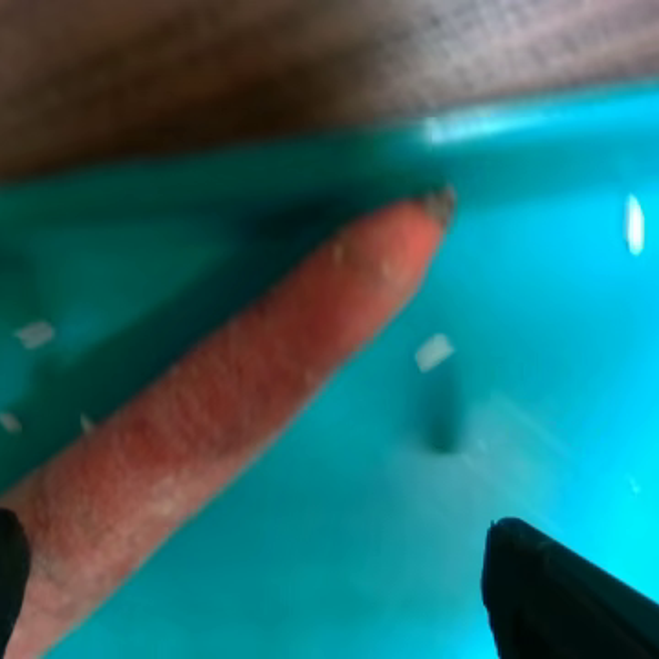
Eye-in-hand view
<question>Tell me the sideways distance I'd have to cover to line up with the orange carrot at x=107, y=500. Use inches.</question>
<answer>Approximately 0.9 inches left.</answer>
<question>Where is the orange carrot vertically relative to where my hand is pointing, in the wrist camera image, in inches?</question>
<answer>Estimate: 0.3 inches up.</answer>
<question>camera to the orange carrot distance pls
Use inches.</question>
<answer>Depth: 3.7 inches.</answer>
